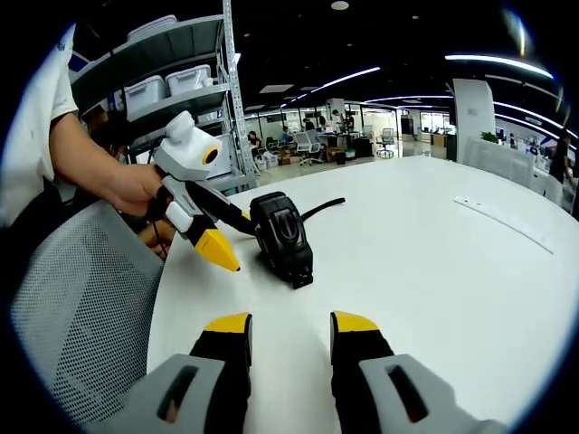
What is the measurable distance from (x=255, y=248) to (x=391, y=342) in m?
0.219

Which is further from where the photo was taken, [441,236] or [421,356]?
[441,236]

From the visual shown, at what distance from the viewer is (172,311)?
0.175m

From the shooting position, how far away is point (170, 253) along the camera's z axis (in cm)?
29.9

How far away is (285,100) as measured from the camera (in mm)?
5147

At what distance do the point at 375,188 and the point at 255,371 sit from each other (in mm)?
444

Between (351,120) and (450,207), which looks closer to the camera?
(450,207)

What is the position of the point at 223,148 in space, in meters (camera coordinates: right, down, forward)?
(-0.433, -0.472, 1.085)

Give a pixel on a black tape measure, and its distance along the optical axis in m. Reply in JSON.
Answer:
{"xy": [282, 237], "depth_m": 0.188}

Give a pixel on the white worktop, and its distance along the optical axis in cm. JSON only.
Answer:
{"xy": [434, 272], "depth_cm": 16.9}

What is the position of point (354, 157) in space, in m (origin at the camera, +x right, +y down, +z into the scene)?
(1.482, -1.597, 4.280)

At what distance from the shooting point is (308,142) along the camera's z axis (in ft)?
13.766

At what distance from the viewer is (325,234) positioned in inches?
11.17

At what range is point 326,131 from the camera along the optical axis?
479.5 cm

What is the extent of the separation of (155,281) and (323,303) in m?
0.257

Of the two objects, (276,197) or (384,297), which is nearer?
(384,297)

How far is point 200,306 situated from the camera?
0.184 metres

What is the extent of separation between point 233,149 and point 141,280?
1197 mm

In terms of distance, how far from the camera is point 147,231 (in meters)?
0.704
